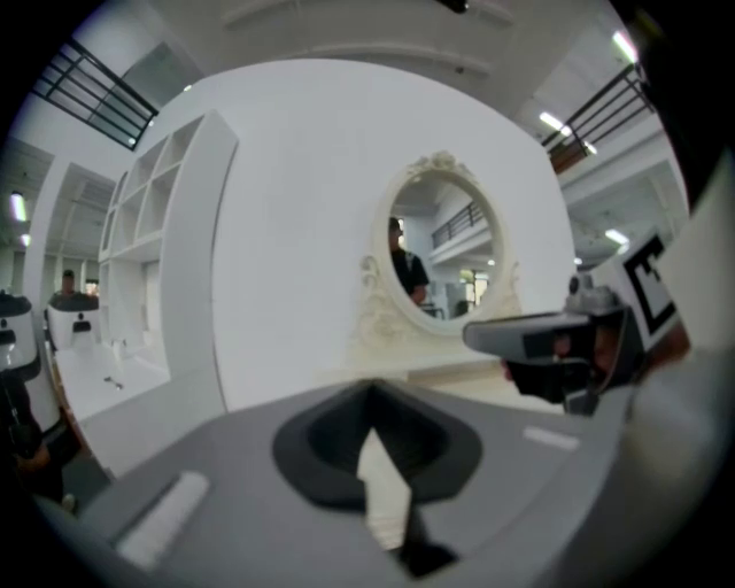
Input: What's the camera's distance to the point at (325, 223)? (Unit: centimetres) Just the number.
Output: 59.7
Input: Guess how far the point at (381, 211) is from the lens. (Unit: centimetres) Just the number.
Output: 53.7
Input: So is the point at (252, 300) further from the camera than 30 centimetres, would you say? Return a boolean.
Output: true
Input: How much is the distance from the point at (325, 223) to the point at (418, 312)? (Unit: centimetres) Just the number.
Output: 45.3
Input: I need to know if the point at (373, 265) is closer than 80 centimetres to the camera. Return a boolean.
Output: true
